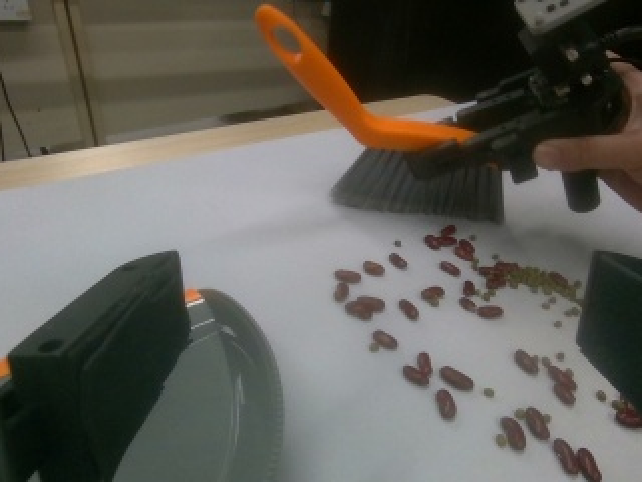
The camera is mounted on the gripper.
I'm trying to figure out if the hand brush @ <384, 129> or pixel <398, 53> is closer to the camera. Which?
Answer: Between the hand brush @ <384, 129> and pixel <398, 53>, the one closer to the camera is the hand brush @ <384, 129>.
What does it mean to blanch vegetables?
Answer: Boil briefly, then chill in ice water
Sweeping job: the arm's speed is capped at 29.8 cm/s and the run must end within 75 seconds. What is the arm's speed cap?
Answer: 29.8 cm/s
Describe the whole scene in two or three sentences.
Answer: Dark red beans and small green beans are scattered over a white tabletop. A brush with an orange handle and grey bristles is held by a black gripper at the upper right, with a person's hand beside it. A grey, rounded dustpan-like object is at the lower left, partly hidden by a dark gripper jaw.
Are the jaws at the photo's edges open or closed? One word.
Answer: Open
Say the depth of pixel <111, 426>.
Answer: In this image, the depth of pixel <111, 426> is roughly 6.7cm.
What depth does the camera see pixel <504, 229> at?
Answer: The z-distance from the camera to pixel <504, 229> is 35.1cm.
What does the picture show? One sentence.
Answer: A black gripper holds an orange-handled brush over a white table strewn with red and green beans, with a grey dustpan-like object at the left.
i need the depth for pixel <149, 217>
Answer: The picture puts pixel <149, 217> at a depth of 32.2cm.
